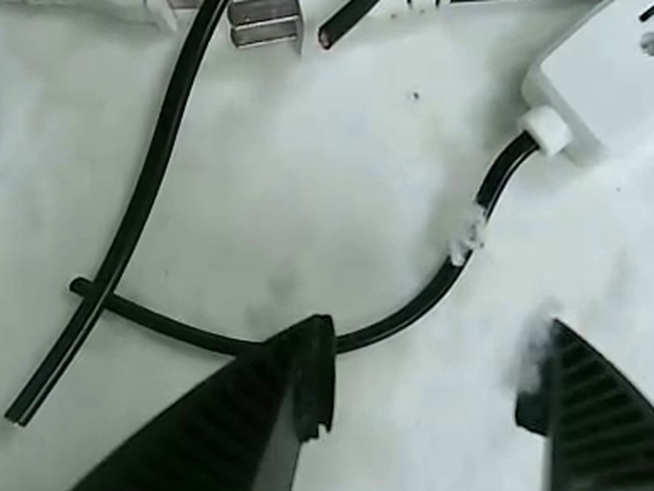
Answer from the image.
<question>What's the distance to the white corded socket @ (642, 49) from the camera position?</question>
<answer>Around 6.6 inches.</answer>
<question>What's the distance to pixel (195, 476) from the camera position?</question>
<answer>Around 3.8 inches.</answer>
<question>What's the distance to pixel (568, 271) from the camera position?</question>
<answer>Around 7.0 inches.</answer>
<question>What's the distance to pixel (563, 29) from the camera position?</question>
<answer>Around 7.5 inches.</answer>
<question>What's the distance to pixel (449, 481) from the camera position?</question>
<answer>Around 6.6 inches.</answer>
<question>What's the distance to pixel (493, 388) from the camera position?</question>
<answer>Around 6.8 inches.</answer>
